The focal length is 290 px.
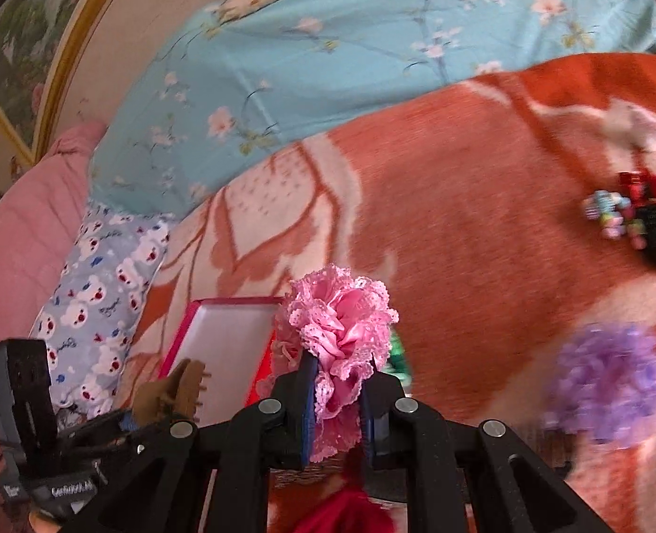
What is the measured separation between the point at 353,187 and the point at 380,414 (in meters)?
0.343

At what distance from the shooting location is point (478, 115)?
298 millimetres

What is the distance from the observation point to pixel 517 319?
6.78 inches

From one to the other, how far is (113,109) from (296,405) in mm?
1081

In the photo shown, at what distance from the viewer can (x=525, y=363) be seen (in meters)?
0.151

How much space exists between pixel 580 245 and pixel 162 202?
0.771m

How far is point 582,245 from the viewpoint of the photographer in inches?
6.18

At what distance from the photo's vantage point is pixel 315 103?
405mm

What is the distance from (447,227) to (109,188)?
0.819m

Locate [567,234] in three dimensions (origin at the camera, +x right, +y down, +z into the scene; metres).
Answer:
(0.188, -0.027, 0.171)

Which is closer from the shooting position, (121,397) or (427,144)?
(427,144)

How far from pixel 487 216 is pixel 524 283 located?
0.079 metres

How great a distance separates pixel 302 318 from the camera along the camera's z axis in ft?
0.386

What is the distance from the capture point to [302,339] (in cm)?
11.2

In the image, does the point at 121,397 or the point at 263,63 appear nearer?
the point at 263,63

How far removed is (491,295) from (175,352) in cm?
42.3

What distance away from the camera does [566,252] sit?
166 millimetres

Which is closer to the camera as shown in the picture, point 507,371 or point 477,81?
point 507,371

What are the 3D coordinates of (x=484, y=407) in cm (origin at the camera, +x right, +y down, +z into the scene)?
(10.1, 9.1, 15.2)

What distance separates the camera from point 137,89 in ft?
1.361

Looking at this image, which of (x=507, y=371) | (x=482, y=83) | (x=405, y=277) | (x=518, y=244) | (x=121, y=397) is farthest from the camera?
(x=121, y=397)

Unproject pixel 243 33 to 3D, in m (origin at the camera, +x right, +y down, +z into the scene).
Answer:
(-0.133, -0.362, 0.330)

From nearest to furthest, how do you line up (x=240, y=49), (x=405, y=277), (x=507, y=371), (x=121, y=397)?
1. (x=507, y=371)
2. (x=405, y=277)
3. (x=240, y=49)
4. (x=121, y=397)
